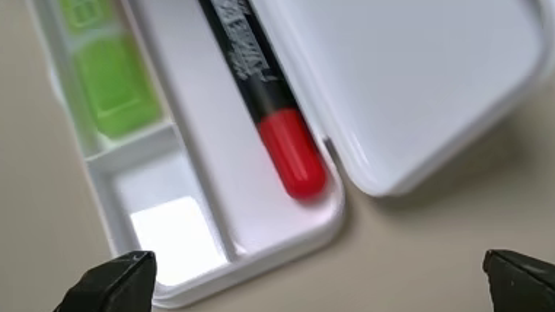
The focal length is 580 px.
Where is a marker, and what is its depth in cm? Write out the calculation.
Position in the image: (273, 107)
Endpoints: (231, 73), (274, 54)
Size in the image = sqrt((274 - 231)^2 + (73 - 54)^2) = 47 px
Physical size: about 1.8 cm
Distance from the camera = focal length * physical size / size in the image = 580 * 1.8 / 47 = 22.2 cm
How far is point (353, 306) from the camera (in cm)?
21.1
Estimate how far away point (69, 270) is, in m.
0.224
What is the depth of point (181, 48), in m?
0.239
